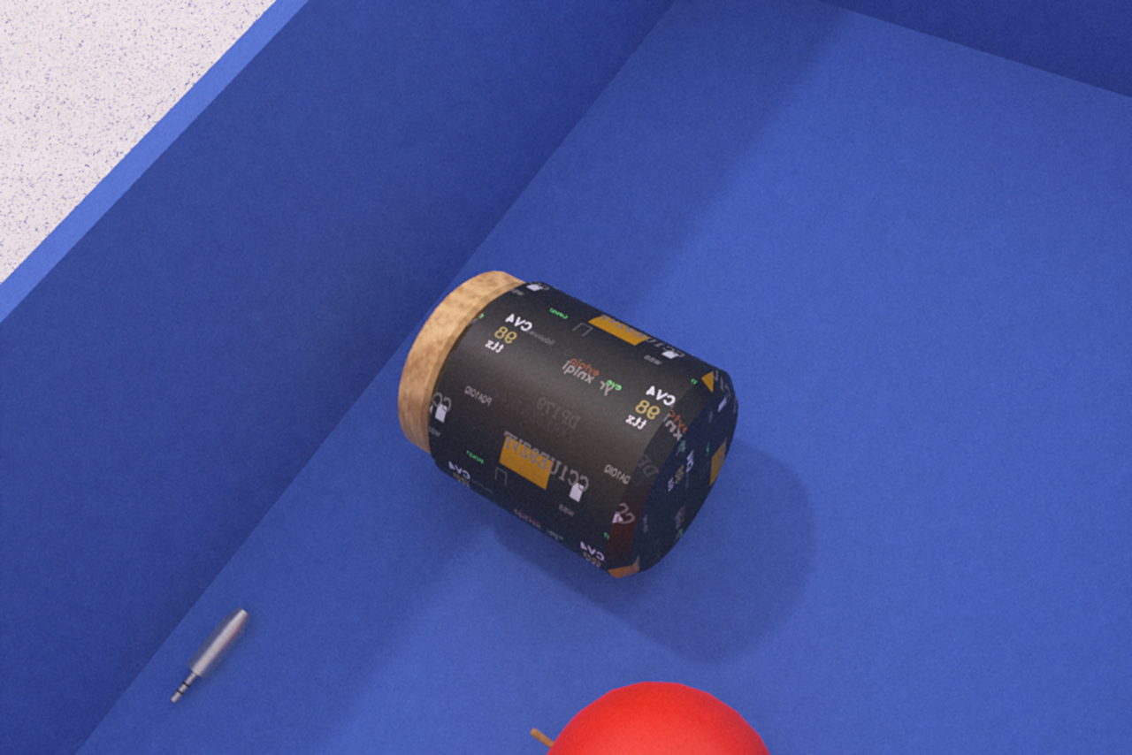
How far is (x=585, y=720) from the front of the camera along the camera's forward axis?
1.021 feet

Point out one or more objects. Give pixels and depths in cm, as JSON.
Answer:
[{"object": "plug", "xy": [214, 649], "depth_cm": 40.7}]

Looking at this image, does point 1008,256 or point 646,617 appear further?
point 1008,256

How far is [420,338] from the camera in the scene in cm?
37.4

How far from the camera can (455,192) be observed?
1.484 ft

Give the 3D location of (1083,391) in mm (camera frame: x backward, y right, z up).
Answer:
(-400, 200, -5)

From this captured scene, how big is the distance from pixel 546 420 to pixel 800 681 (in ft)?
0.435

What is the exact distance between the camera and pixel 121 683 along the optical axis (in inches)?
16.20

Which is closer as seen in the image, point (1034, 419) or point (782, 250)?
point (1034, 419)

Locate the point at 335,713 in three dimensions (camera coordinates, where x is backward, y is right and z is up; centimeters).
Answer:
(-39.5, -8.8, -12.8)

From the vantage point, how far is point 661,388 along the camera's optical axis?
34.2cm

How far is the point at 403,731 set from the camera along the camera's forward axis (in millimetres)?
387

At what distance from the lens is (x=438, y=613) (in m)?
0.406

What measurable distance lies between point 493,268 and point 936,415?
0.205 metres

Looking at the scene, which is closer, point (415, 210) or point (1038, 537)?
point (1038, 537)

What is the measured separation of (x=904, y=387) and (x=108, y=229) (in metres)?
0.296

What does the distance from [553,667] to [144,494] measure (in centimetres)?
16.3

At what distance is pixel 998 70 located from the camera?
18.88 inches
